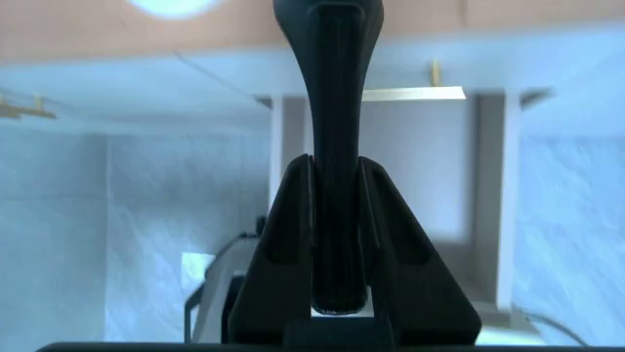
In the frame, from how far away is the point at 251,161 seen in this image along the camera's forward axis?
116.7 cm

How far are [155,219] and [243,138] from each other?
46.8cm

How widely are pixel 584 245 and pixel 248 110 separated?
997 millimetres

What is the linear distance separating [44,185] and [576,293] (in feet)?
5.45

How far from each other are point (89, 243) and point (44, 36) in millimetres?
1107

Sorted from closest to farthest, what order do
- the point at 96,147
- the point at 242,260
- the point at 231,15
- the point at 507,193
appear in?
the point at 231,15, the point at 507,193, the point at 242,260, the point at 96,147

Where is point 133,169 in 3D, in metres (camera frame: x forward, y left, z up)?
(1.254, 0.698, 0.021)

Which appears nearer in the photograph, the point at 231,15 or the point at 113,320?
the point at 231,15

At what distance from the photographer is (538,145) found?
3.016 feet

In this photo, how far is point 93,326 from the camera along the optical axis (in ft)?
4.03

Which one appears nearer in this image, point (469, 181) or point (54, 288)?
point (469, 181)

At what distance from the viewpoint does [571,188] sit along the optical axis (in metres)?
0.90

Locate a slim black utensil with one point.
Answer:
(332, 116)

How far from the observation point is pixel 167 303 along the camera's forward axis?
1215 mm

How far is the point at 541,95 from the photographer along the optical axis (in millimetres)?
461

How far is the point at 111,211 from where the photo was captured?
125.6cm

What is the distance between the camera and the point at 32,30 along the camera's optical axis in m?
0.32

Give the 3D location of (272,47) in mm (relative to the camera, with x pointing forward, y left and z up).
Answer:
(288, 34, 115)
